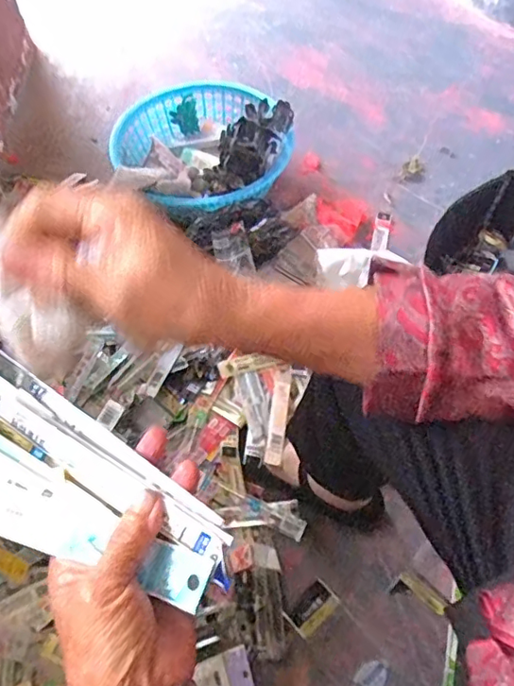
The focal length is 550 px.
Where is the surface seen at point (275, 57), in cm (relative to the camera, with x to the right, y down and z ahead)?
(4.2, -65.4, 125.5)

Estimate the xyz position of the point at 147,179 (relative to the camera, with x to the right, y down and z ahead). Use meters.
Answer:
(-0.183, -0.275, 0.921)

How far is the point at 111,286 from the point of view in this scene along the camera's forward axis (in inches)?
9.84

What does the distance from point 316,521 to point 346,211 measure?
1.814 feet

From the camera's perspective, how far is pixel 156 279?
0.25 metres

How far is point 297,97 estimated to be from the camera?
1168 millimetres

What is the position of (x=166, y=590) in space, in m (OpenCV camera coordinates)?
(-0.045, 0.124, 0.276)

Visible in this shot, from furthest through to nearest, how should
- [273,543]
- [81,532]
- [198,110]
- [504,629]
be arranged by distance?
[198,110] > [273,543] > [81,532] > [504,629]

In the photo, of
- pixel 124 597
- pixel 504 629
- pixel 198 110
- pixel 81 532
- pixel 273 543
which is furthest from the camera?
pixel 198 110

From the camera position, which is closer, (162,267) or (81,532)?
(162,267)

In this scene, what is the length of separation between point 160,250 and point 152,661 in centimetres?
19.0

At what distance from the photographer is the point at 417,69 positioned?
3.921 feet

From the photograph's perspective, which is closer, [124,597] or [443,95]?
[124,597]

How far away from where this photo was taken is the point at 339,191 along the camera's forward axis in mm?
1042

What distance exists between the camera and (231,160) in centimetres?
92.5

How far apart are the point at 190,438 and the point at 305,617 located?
0.904 ft

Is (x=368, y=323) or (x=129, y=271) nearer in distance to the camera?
(x=129, y=271)

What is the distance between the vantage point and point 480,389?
12.15 inches

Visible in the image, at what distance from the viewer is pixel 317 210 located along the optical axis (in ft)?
3.29

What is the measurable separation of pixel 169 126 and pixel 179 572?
99.3 centimetres

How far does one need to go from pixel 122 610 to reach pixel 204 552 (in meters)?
0.05

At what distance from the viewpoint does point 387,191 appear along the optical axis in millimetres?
1039

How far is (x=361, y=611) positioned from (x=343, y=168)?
0.78m
